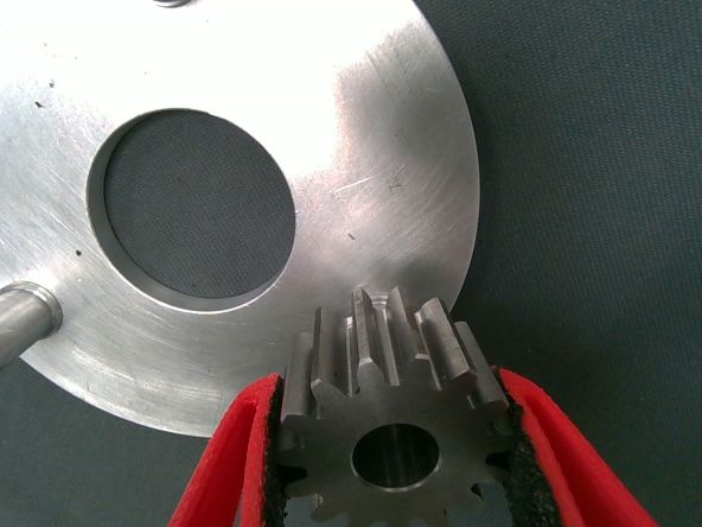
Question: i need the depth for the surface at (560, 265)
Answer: approx. 11.9 centimeters

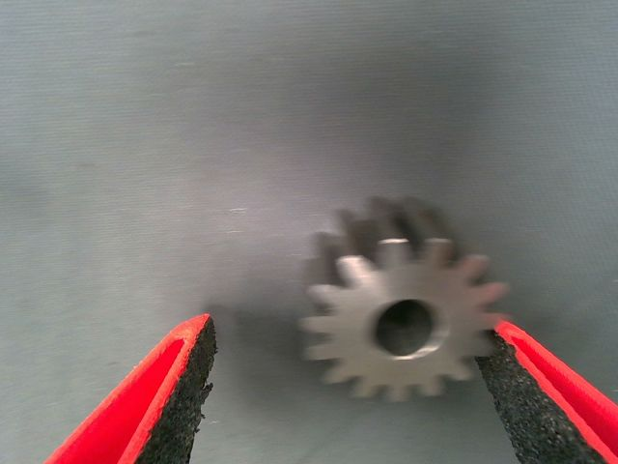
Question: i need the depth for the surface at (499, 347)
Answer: approx. 8.1 centimeters

